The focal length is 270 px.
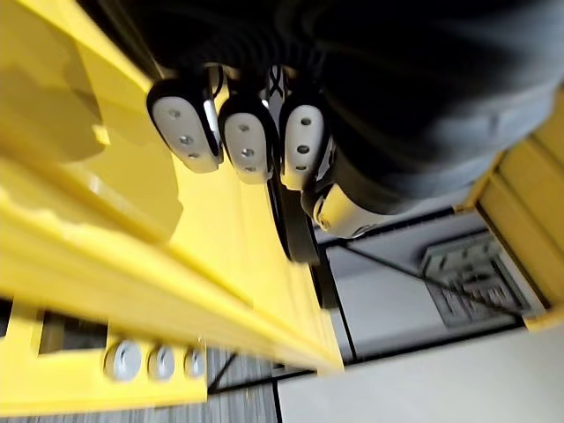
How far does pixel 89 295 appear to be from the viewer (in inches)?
3.53

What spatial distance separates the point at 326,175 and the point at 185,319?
0.088 meters

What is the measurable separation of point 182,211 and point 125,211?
1.28 inches

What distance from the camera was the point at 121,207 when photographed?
88 mm

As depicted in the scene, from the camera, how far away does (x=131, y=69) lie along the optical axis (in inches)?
4.87

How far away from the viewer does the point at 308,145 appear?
8.4cm

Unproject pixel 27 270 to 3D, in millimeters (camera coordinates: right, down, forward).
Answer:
(-71, 14, 73)

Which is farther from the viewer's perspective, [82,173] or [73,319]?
[73,319]

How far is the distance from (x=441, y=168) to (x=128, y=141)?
0.358 feet

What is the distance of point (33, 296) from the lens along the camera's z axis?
0.087 meters

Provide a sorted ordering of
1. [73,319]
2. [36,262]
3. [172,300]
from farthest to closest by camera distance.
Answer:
[73,319], [172,300], [36,262]

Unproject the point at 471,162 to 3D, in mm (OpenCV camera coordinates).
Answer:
(44, -13, 64)

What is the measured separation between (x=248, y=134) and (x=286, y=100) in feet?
0.063

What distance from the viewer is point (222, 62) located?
0.072 metres

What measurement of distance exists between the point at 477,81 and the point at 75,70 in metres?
0.120

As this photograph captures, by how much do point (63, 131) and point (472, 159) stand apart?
0.369ft

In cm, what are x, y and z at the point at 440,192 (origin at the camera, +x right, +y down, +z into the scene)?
(4.1, -0.7, 7.2)

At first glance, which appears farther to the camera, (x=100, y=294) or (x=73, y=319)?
(x=73, y=319)

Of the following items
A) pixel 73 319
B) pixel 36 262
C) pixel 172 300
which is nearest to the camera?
pixel 36 262

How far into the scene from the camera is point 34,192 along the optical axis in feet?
0.198

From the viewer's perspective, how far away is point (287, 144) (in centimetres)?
8.3

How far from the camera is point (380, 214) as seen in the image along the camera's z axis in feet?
0.277
